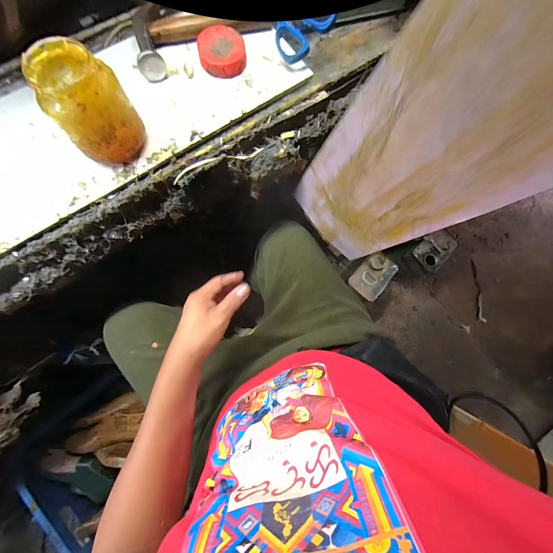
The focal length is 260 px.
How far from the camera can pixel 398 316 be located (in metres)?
1.029

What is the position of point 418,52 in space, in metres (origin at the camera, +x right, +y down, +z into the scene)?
(0.116, -0.181, 0.213)

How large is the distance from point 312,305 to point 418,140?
11.83 inches

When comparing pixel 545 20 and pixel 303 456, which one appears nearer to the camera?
pixel 545 20

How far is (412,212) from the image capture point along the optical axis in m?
0.325

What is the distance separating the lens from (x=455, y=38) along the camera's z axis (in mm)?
191

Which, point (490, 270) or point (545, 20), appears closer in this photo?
point (545, 20)

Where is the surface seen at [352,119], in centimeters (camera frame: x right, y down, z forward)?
(8.7, -18.0, 30.0)

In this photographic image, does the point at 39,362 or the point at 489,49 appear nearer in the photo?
the point at 489,49

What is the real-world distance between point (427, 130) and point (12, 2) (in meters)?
0.557

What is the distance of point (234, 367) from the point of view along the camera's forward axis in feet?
1.511

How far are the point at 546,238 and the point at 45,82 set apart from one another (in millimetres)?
1619

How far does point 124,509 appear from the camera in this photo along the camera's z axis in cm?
28.9

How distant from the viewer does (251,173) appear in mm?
415

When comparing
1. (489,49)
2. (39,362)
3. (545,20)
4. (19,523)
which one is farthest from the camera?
(19,523)

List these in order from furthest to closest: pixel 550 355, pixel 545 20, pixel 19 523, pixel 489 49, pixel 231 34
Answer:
pixel 550 355
pixel 19 523
pixel 231 34
pixel 489 49
pixel 545 20

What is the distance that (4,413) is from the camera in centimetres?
39.7

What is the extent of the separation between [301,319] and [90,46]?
1.729 feet

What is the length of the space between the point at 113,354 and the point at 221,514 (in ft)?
1.167

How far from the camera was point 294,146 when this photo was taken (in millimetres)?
420

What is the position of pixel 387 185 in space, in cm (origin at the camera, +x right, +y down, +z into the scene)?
(14.0, -11.3, 32.7)

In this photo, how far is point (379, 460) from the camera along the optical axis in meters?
0.201
